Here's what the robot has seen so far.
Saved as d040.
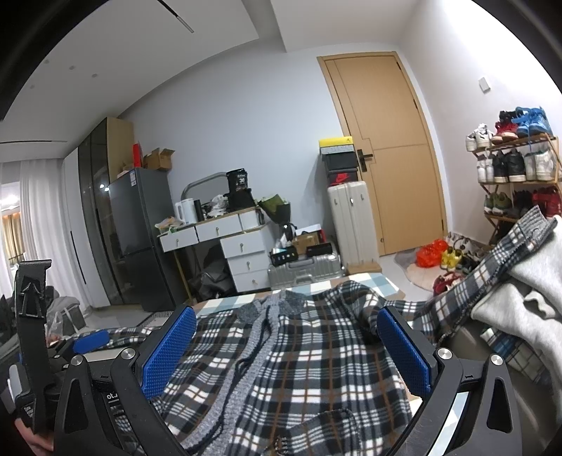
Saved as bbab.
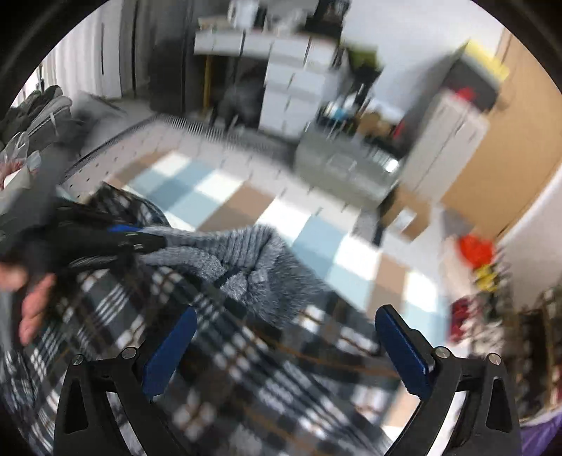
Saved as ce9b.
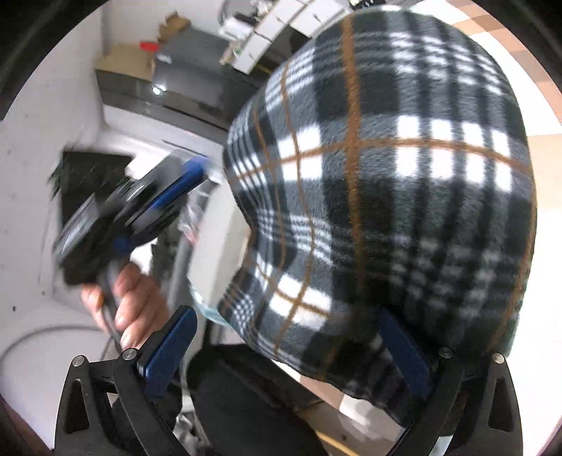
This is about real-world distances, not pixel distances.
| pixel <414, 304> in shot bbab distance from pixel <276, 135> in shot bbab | 1.13 metres |
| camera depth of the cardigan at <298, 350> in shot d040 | 0.38 metres |
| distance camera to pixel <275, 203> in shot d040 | 1.61 metres |
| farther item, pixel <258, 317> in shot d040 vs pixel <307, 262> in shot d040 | Pixel <307, 262> in shot d040 |
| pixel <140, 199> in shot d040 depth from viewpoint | 1.53 metres |
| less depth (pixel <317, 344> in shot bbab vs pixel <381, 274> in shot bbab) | Pixel <317, 344> in shot bbab |
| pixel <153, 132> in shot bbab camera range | 1.13 metres |
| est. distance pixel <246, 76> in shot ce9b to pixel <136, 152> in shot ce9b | 2.25 metres |
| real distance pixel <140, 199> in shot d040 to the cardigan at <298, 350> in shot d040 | 1.83 metres |
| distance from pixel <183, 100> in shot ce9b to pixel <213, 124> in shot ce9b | 0.50 metres |
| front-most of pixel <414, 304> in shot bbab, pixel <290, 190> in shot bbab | Pixel <414, 304> in shot bbab |
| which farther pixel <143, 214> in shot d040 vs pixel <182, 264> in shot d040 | Pixel <182, 264> in shot d040 |
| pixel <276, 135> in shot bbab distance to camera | 1.12 metres |
